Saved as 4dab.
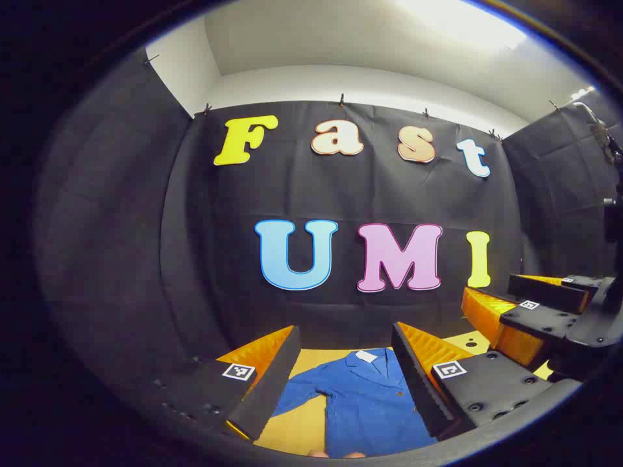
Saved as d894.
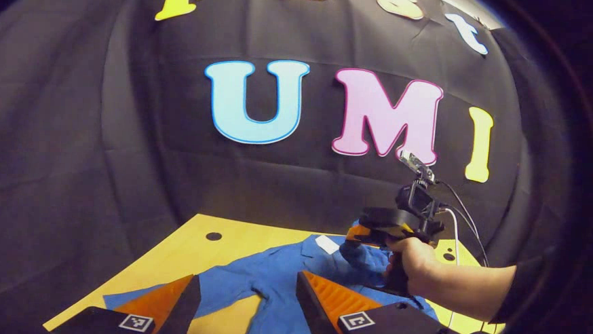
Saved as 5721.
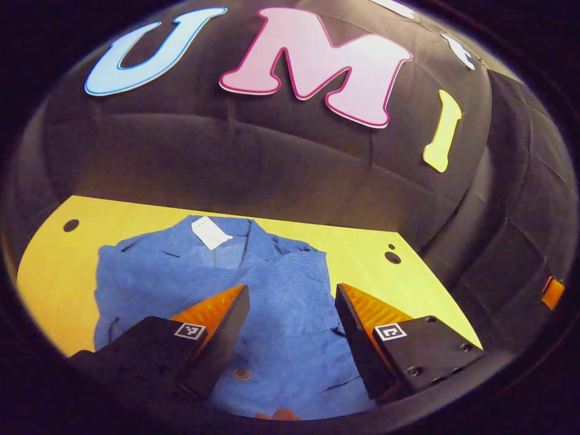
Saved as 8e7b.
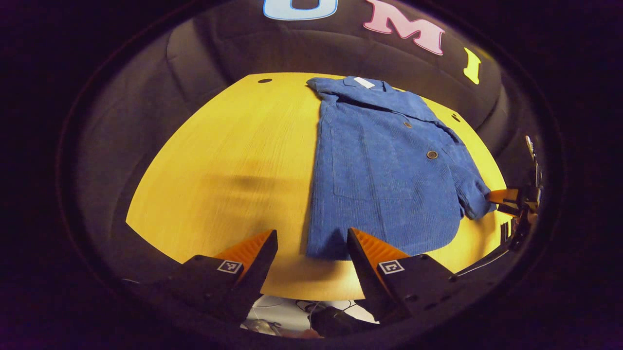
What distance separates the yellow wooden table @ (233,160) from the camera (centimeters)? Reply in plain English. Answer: Roughly 22.6 centimeters from the viewpoint.
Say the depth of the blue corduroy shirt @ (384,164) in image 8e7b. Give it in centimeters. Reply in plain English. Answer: The camera is 22.4 centimeters from the blue corduroy shirt @ (384,164) in image 8e7b.
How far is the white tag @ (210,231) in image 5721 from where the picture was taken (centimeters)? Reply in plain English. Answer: About 41.6 centimeters.
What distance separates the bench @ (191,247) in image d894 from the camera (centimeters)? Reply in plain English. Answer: 51.1 centimeters.
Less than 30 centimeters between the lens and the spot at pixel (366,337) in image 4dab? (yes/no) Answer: no
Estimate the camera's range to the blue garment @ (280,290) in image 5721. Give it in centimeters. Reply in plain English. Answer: Its depth is about 29.6 centimeters.
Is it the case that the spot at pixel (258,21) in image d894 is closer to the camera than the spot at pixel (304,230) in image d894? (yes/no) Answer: yes
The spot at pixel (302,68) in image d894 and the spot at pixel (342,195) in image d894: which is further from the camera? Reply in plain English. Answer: The spot at pixel (342,195) in image d894, it's more distant.
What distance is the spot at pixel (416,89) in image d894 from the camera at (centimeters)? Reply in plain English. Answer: I'd estimate 58.1 centimeters.
